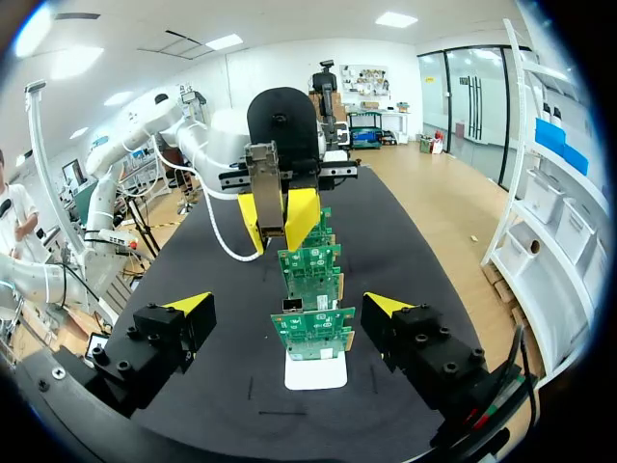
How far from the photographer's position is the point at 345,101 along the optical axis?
11.038 ft

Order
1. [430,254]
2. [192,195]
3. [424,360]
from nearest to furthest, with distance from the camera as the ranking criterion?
[424,360]
[430,254]
[192,195]

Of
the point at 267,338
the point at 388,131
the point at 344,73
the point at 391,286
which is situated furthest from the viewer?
the point at 388,131

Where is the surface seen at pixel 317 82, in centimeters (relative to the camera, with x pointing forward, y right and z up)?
(181.9, 23.6, 155.8)

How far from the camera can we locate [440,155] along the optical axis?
115.41 inches

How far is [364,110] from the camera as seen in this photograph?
3435 mm

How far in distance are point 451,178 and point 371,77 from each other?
253.7cm

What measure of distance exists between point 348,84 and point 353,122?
81.6cm

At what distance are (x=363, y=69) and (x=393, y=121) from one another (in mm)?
1254

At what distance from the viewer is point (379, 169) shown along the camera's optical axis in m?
2.608

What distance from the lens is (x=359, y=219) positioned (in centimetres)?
48.7

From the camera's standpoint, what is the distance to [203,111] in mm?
3308

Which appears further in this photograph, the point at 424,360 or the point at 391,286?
the point at 391,286

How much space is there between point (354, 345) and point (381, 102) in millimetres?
4410

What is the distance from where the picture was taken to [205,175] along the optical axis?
1.115 feet

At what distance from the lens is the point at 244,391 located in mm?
197

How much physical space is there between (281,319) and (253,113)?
186 millimetres

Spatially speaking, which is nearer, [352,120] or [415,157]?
[415,157]

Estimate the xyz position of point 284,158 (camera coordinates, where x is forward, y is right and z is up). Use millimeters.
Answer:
(190, -11, 64)

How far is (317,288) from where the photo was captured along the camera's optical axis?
0.239m

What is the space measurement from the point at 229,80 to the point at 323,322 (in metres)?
4.189

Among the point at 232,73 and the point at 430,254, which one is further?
the point at 232,73

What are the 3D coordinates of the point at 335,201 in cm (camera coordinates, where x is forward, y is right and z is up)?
(58.0, 11.3, 7.0)
